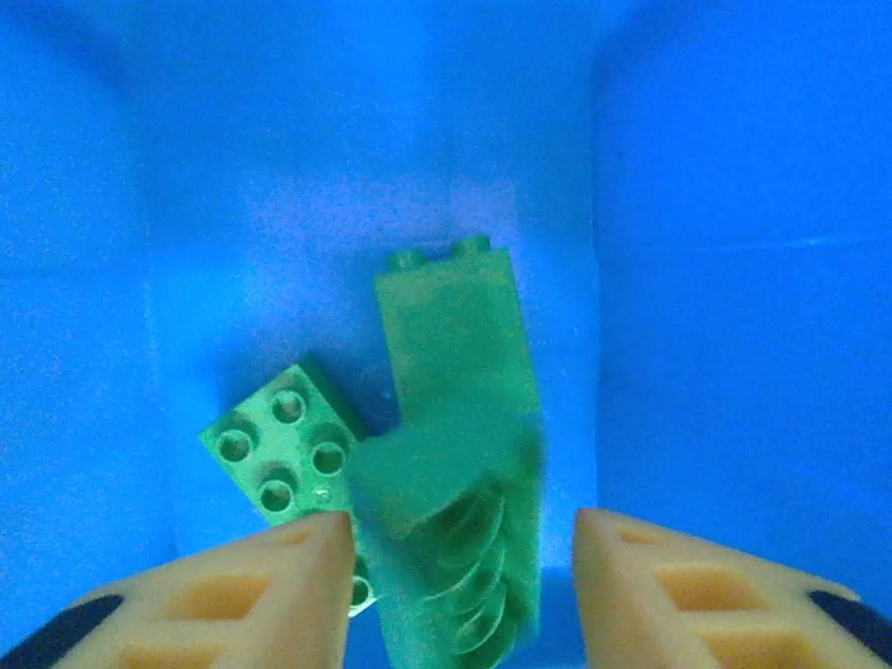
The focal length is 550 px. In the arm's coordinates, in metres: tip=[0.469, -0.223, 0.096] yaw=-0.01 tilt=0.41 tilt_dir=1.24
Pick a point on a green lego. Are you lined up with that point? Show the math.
Green lego: at (286, 442)
Where the gripper would land: (455, 523)
Offset right in the picture ≈ -0.037 m
Offset up in the picture ≈ 0.007 m
Picture right, in the arm's axes = (cos(yaw), sin(yaw)) = (cos(-0.01), sin(-0.01)) = (1.000, -0.010)
Picture up, in the arm's axes = (-sin(yaw), cos(yaw)) = (0.010, 1.000)
Move = offset right × picture right + offset up × picture up = -0.037 × (1.000, -0.010) + 0.007 × (0.010, 1.000) = (-0.037, 0.007) m
Target = tip + move = (0.469, -0.223) + (-0.037, 0.007) = (0.432, -0.216) m
Length of the move = √((-0.037)² + 0.007²) = 0.038 m
Lined up (within 0.02 m)? 0.038 ≥ 0.02, so no
